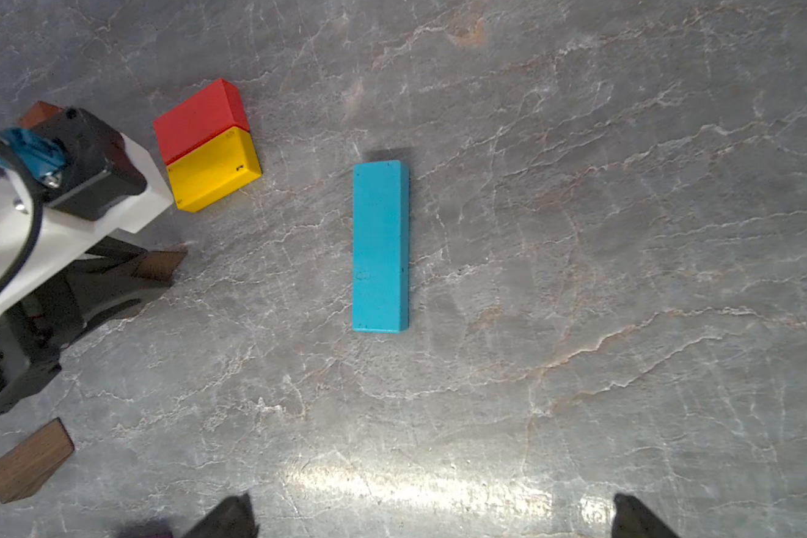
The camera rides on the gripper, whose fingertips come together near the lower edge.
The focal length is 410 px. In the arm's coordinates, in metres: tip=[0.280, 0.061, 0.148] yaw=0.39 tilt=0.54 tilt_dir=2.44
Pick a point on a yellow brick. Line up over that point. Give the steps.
Yellow brick: pixel (215, 173)
Going straight down, the gripper lands at: (489, 393)
Gap right in the picture ≈ -0.169 m
Gap up in the picture ≈ 0.120 m
Picture right, in the arm's axes = (cos(yaw), sin(yaw)) = (cos(0.39), sin(0.39)) = (0.925, 0.380)
Picture up, in the arm's axes = (-sin(yaw), cos(yaw)) = (-0.380, 0.925)
Move = gap right × picture right + gap up × picture up = -0.169 × (0.925, 0.380) + 0.120 × (-0.380, 0.925) = (-0.202, 0.047) m
New position = tip + move = (0.280, 0.061) + (-0.202, 0.047) = (0.078, 0.108) m
Length of the move = √((-0.202)² + 0.047²) = 0.207 m
Lined up to begin with (within 0.02 m)? 0.207 ≥ 0.02, so no
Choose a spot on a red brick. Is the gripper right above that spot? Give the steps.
Red brick: pixel (199, 118)
Going straight down, the gripper lands at: (489, 393)
Gap right in the picture ≈ -0.181 m
Gap up in the picture ≈ 0.153 m
Picture right, in the arm's axes = (cos(yaw), sin(yaw)) = (cos(0.39), sin(0.39)) = (0.925, 0.380)
Picture up, in the arm's axes = (-sin(yaw), cos(yaw)) = (-0.380, 0.925)
Move = gap right × picture right + gap up × picture up = -0.181 × (0.925, 0.380) + 0.153 × (-0.380, 0.925) = (-0.226, 0.073) m
New position = tip + move = (0.280, 0.061) + (-0.226, 0.073) = (0.054, 0.134) m
Length of the move = √((-0.226)² + 0.073²) = 0.237 m
Lined up (within 0.02 m)? 0.237 ≥ 0.02, so no
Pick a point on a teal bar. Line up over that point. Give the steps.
Teal bar: pixel (380, 244)
Going straight down, the gripper lands at: (489, 393)
Gap right in the picture ≈ -0.059 m
Gap up in the picture ≈ 0.076 m
Picture right, in the arm's axes = (cos(yaw), sin(yaw)) = (cos(0.39), sin(0.39)) = (0.925, 0.380)
Picture up, in the arm's axes = (-sin(yaw), cos(yaw)) = (-0.380, 0.925)
Move = gap right × picture right + gap up × picture up = -0.059 × (0.925, 0.380) + 0.076 × (-0.380, 0.925) = (-0.083, 0.048) m
New position = tip + move = (0.280, 0.061) + (-0.083, 0.048) = (0.197, 0.109) m
Length of the move = √((-0.083)² + 0.048²) = 0.096 m
Lined up to begin with (within 0.02 m)? 0.096 ≥ 0.02, so no
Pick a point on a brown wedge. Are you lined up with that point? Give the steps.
Brown wedge: pixel (29, 461)
Going straight down, the gripper lands at: (489, 393)
Gap right in the picture ≈ -0.340 m
Gap up in the picture ≈ -0.069 m
Picture right, in the arm's axes = (cos(yaw), sin(yaw)) = (cos(0.39), sin(0.39)) = (0.925, 0.380)
Picture up, in the arm's axes = (-sin(yaw), cos(yaw)) = (-0.380, 0.925)
Move = gap right × picture right + gap up × picture up = -0.340 × (0.925, 0.380) + (-0.069) × (-0.380, 0.925) = (-0.288, -0.193) m
New position = tip + move = (0.280, 0.061) + (-0.288, -0.193) = (-0.008, -0.132) m
Length of the move = √((-0.288)² + (-0.193)²) = 0.347 m
Lined up (within 0.02 m)? 0.347 ≥ 0.02, so no
